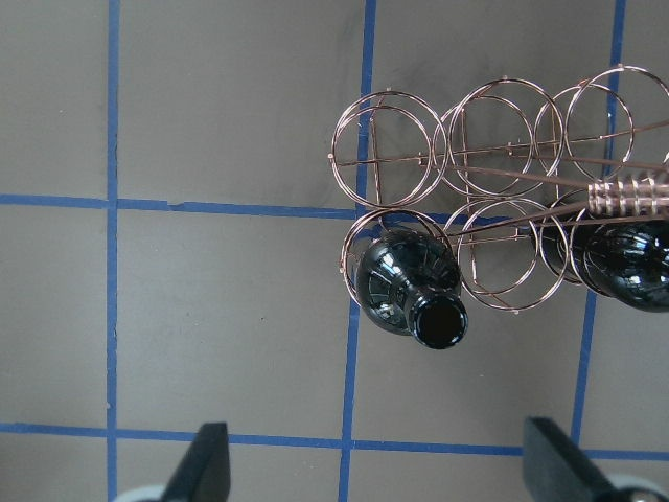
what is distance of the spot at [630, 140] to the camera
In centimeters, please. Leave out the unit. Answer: 44.2
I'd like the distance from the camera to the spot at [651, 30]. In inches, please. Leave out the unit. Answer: 18.1
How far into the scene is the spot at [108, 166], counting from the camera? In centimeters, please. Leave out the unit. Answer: 47.2
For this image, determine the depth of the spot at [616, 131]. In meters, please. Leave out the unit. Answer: 0.470
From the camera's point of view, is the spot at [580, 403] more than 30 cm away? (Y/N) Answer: Y
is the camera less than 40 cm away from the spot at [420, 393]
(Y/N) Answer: N
